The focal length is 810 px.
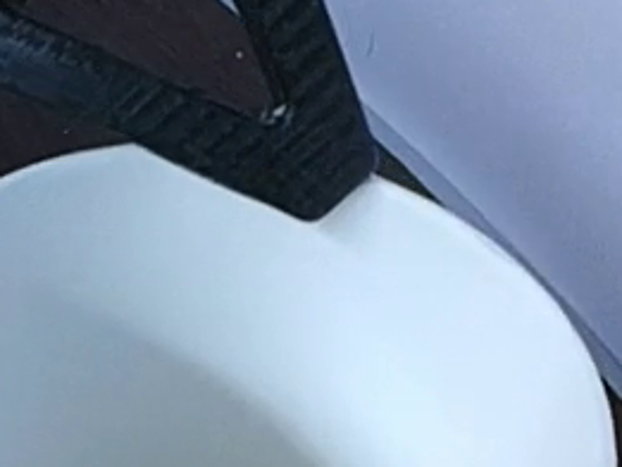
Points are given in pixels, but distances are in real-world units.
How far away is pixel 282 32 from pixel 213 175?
2.2cm

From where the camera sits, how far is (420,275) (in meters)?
0.12

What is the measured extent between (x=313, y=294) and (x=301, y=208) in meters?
0.02

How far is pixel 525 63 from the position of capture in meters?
0.48

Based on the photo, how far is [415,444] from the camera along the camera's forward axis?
0.416 feet

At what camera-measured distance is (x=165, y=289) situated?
0.12m

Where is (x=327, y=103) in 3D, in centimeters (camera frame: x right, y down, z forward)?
(0.3, -1.8, 11.2)

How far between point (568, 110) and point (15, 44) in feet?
1.37

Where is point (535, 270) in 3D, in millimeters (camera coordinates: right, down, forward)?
(148, 21, 523)

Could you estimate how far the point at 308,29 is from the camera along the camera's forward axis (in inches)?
4.26

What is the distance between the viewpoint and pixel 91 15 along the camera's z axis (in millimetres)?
616

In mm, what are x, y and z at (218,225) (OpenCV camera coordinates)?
(-14, -1, 122)

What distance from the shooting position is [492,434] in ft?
0.38

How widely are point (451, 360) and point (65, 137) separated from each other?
0.43 meters

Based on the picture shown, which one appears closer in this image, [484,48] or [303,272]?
[303,272]

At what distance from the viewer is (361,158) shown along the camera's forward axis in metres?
0.12

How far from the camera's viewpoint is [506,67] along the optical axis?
1.624 ft

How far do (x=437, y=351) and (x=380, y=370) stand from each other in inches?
0.42

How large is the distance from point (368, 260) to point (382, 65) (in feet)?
1.58
